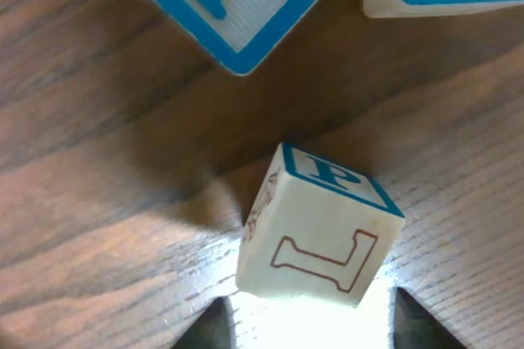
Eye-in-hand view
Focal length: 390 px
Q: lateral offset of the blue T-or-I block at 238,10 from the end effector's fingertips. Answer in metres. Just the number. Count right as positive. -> -0.011
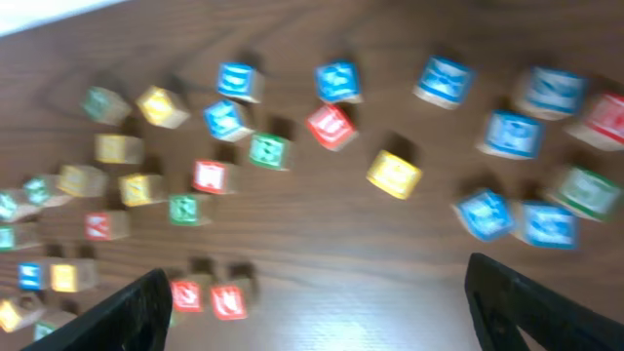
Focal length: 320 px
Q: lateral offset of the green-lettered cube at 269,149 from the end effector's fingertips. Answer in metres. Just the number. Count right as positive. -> -0.039
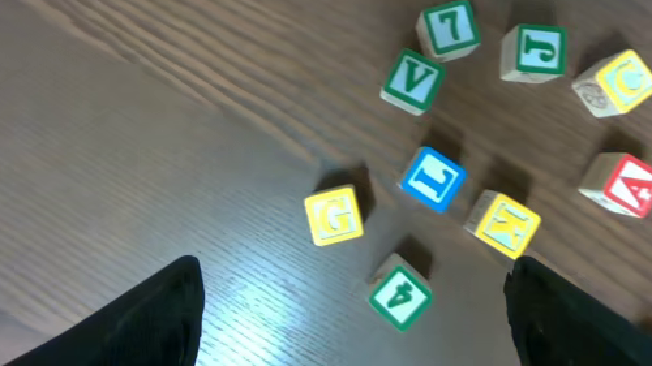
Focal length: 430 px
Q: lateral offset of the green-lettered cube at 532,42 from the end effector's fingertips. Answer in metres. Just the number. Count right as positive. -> +0.111
